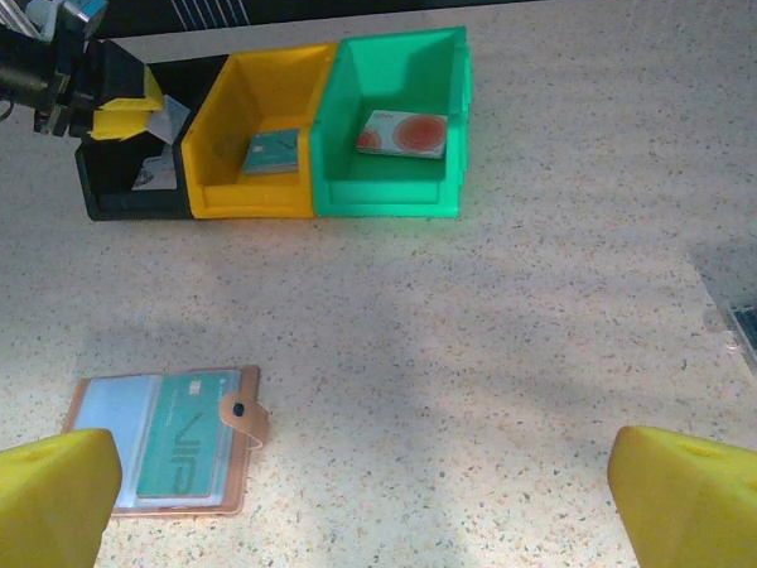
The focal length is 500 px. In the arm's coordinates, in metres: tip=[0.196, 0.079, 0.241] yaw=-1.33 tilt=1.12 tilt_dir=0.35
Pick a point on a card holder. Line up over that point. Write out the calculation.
Card holder: pixel (244, 467)
Spot straight below the gripper: below the image
Error right in the image: about -0.133 m
Error up in the image: about 0.067 m
Image right, in the arm's axes = (cos(yaw), sin(yaw)) = (cos(-1.33), sin(-1.33)) = (0.238, -0.971)
Image up, in the arm's axes = (-sin(yaw), cos(yaw)) = (0.971, 0.238)
Move = error right * image right + error up * image up = -0.133 * (0.238, -0.971) + 0.067 * (0.971, 0.238) = (0.033, 0.145) m
Goal = tip + move = (0.196, 0.079) + (0.033, 0.145) = (0.229, 0.224) m
Length of the move = sqrt(0.033^2 + 0.145^2) = 0.149 m
Lined up before the move (within 0.02 m)? 0.149 >= 0.02, so no
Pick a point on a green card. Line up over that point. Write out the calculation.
Green card: pixel (183, 455)
Spot straight below the gripper: below the image
Error right in the image: about -0.177 m
Error up in the image: about 0.075 m
Image right, in the arm's axes = (cos(yaw), sin(yaw)) = (cos(-1.33), sin(-1.33)) = (0.238, -0.971)
Image up, in the arm's axes = (-sin(yaw), cos(yaw)) = (0.971, 0.238)
Move = error right * image right + error up * image up = -0.177 * (0.238, -0.971) + 0.075 * (0.971, 0.238) = (0.031, 0.190) m
Goal = tip + move = (0.196, 0.079) + (0.031, 0.190) = (0.227, 0.269) m
Length of the move = sqrt(0.031^2 + 0.190^2) = 0.193 m
Lined up before the move (within 0.02 m)? 0.193 >= 0.02, so no
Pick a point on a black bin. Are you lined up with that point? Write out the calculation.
Black bin: pixel (126, 202)
Spot straight below the gripper: below the image
Error right in the image: about -0.269 m
Error up in the image: about 0.308 m
Image right, in the arm's axes = (cos(yaw), sin(yaw)) = (cos(-1.33), sin(-1.33)) = (0.238, -0.971)
Image up, in the arm's axes = (-sin(yaw), cos(yaw)) = (0.971, 0.238)
Move = error right * image right + error up * image up = -0.269 * (0.238, -0.971) + 0.308 * (0.971, 0.238) = (0.235, 0.335) m
Goal = tip + move = (0.196, 0.079) + (0.235, 0.335) = (0.431, 0.414) m
Length of the move = sqrt(0.235^2 + 0.335^2) = 0.409 m
Lined up (within 0.02 m)? 0.409 >= 0.02, so no
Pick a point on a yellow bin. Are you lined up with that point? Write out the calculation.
Yellow bin: pixel (252, 196)
Spot straight below the gripper: below the image
Error right in the image: about -0.135 m
Error up in the image: about 0.283 m
Image right, in the arm's axes = (cos(yaw), sin(yaw)) = (cos(-1.33), sin(-1.33)) = (0.238, -0.971)
Image up, in the arm's axes = (-sin(yaw), cos(yaw)) = (0.971, 0.238)
Move = error right * image right + error up * image up = -0.135 * (0.238, -0.971) + 0.283 * (0.971, 0.238) = (0.243, 0.198) m
Goal = tip + move = (0.196, 0.079) + (0.243, 0.198) = (0.439, 0.277) m
Length of the move = sqrt(0.243^2 + 0.198^2) = 0.313 m
Lined up (within 0.02 m)? 0.313 >= 0.02, so no
